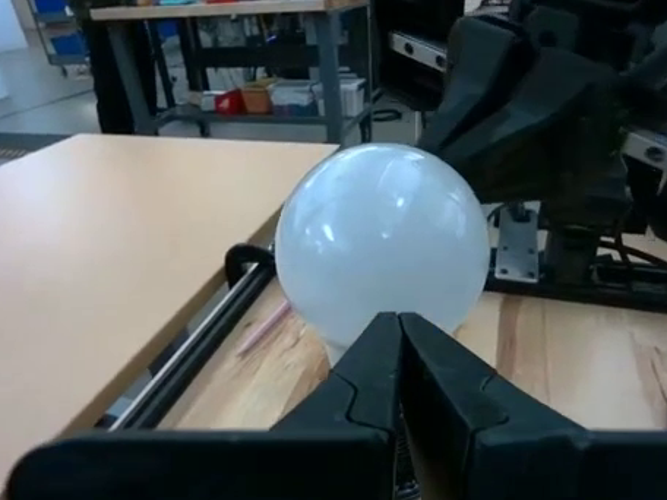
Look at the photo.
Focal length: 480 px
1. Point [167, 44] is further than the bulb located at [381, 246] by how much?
2.71 meters.
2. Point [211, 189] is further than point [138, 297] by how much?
0.29 meters.
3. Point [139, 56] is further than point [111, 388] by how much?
1.95 meters.
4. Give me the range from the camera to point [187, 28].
2.62 meters.
